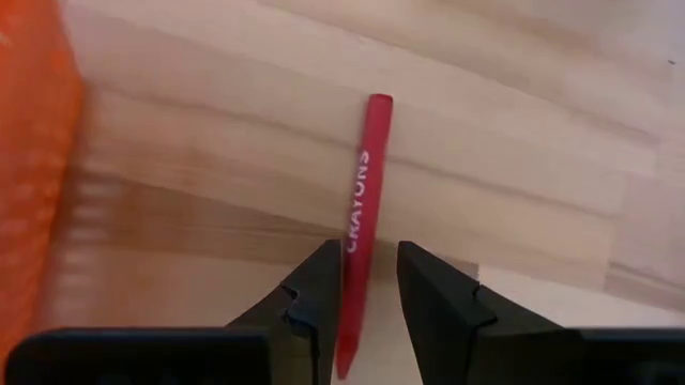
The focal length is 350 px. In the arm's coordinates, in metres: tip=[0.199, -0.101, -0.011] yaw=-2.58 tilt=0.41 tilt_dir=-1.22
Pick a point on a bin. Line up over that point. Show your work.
Bin: pixel (31, 160)
Spot straight below the gripper: (373, 253)
Gap right in the picture ≈ -0.087 m
Gap up in the picture ≈ 0.025 m
Picture right, in the arm's axes = (cos(yaw), sin(yaw)) = (cos(-2.58), sin(-2.58)) = (-0.846, -0.533)
Picture up, in the arm's axes = (-sin(yaw), cos(yaw)) = (0.533, -0.846)
Move = gap right * picture right + gap up * picture up = -0.087 * (-0.846, -0.533) + 0.025 * (0.533, -0.846) = (0.087, 0.025) m
Goal = tip + move = (0.199, -0.101) + (0.087, 0.025) = (0.286, -0.076) m
Distance to move = sqrt(0.087^2 + 0.025^2) = 0.091 m
Already lined up (within 0.02 m)? 0.091 >= 0.02, so no
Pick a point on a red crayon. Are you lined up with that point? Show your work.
Red crayon: pixel (368, 175)
Spot straight below the gripper: (373, 253)
Gap right in the picture ≈ -0.002 m
Gap up in the picture ≈ 0.025 m
Picture right, in the arm's axes = (cos(yaw), sin(yaw)) = (cos(-2.58), sin(-2.58)) = (-0.846, -0.533)
Picture up, in the arm's axes = (-sin(yaw), cos(yaw)) = (0.533, -0.846)
Move = gap right * picture right + gap up * picture up = -0.002 * (-0.846, -0.533) + 0.025 * (0.533, -0.846) = (0.015, -0.020) m
Goal = tip + move = (0.199, -0.101) + (0.015, -0.020) = (0.214, -0.121) m
Distance to move = sqrt(0.015^2 + (-0.020)^2) = 0.025 m
Lined up (within 0.02 m)? 0.025 >= 0.02, so no
